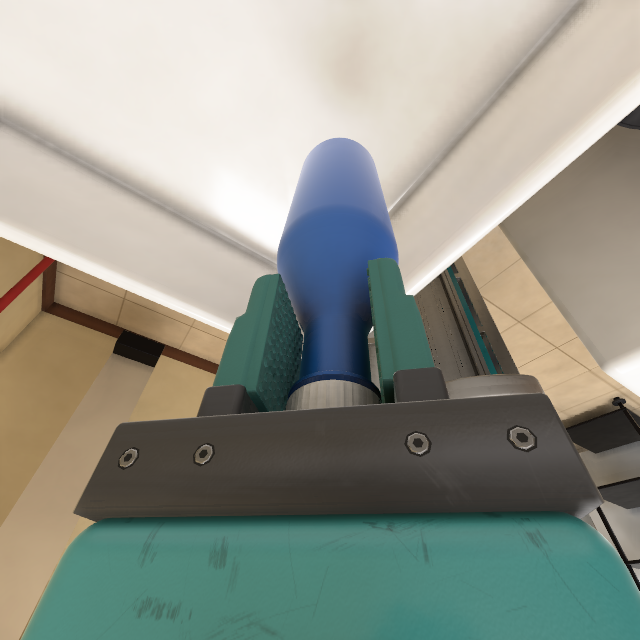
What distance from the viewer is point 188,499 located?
0.06m

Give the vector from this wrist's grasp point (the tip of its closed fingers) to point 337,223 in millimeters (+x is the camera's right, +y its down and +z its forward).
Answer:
(3, -37, 13)

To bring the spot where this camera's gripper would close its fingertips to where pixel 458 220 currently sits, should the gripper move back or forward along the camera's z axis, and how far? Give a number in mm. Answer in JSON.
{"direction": "forward", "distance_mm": 192}

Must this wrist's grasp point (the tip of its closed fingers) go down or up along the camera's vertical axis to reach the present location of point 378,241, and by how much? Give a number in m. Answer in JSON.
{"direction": "up", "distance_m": 0.029}

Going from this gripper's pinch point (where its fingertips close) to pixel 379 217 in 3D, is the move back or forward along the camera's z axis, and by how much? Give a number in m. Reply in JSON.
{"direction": "forward", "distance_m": 0.026}

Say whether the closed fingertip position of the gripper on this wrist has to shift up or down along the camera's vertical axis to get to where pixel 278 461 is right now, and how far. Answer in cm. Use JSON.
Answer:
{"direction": "down", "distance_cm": 3.4}

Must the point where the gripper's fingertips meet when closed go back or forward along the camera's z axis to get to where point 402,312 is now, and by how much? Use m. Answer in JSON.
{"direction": "back", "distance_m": 0.039}

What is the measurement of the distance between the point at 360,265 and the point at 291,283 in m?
0.03

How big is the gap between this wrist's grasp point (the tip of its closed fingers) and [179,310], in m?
0.32

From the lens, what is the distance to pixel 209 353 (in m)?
2.09

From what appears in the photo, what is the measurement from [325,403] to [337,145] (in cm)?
21.3

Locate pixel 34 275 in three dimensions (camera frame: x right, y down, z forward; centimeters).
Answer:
(-92.6, -14.4, 103.2)

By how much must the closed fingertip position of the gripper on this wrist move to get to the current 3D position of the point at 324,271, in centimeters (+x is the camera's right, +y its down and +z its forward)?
(-0.3, -1.3, 0.2)

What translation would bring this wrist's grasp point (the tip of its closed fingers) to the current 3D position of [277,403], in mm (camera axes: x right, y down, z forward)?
(-18, 33, -31)

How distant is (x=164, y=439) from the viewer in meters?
0.07

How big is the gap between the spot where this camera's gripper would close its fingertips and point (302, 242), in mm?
35

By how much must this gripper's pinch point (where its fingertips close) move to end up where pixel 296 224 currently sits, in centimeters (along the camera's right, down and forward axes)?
(-1.6, -3.9, 2.3)

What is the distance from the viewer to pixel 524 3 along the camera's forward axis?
30.7cm

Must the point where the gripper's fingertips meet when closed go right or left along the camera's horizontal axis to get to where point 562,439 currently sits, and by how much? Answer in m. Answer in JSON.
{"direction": "right", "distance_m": 0.037}

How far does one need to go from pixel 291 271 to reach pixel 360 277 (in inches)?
1.31
